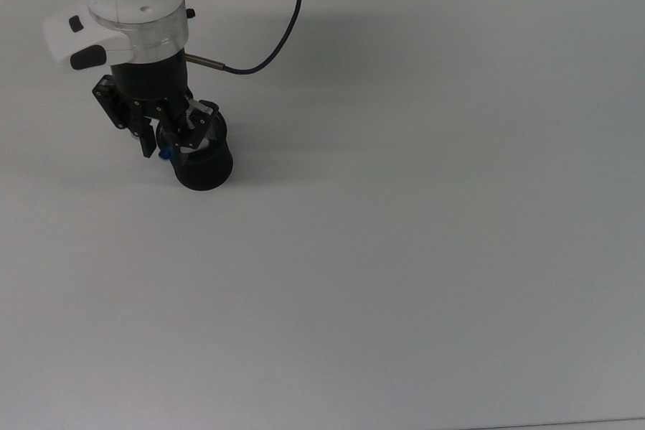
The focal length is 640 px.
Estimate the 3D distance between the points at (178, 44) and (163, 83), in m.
0.047
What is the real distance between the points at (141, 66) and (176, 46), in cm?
4.0
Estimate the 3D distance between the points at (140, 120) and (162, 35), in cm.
14.9
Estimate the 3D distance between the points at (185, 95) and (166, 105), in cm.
2.3
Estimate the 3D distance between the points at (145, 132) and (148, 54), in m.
0.165
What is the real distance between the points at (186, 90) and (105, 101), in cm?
10.1
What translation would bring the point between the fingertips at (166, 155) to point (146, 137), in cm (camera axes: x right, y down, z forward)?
-1.7, -2.0, -2.5
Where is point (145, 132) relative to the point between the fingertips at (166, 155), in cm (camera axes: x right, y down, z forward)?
-1.6, -2.6, -3.0
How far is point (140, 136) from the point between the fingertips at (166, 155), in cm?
4.4
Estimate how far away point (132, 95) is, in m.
0.647
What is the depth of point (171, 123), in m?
0.702
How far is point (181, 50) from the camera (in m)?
0.643
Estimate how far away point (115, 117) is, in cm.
72.5
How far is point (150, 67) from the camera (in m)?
0.621
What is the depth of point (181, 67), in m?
0.651
